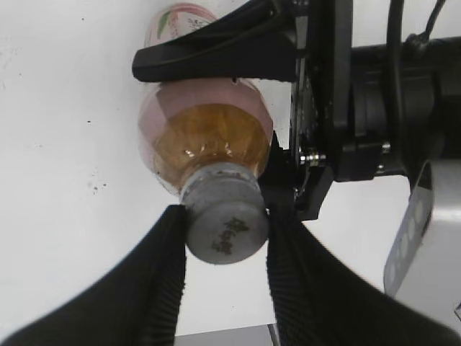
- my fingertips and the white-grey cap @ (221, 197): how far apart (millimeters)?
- 17 millimeters
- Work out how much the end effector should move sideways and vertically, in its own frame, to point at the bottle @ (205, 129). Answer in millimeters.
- 8 millimeters to the left / 27 millimeters up
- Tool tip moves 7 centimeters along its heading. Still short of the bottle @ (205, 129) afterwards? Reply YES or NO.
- NO
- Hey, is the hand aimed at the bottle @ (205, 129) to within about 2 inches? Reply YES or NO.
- YES
